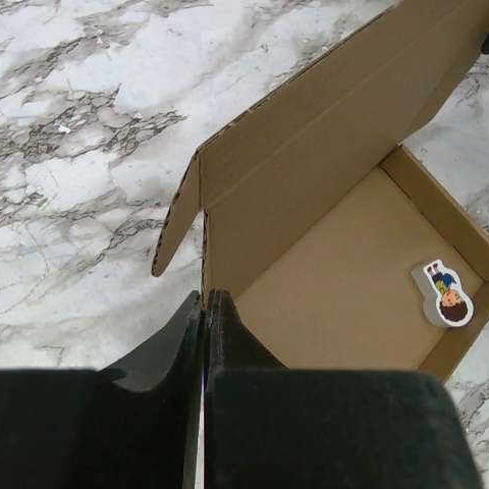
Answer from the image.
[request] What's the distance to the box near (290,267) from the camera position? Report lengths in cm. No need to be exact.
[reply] 29 cm
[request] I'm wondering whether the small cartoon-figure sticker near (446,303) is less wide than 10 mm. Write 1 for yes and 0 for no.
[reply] 0
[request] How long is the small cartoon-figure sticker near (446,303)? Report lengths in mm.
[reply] 48 mm
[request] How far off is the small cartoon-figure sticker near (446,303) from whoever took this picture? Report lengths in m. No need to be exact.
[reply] 0.29 m
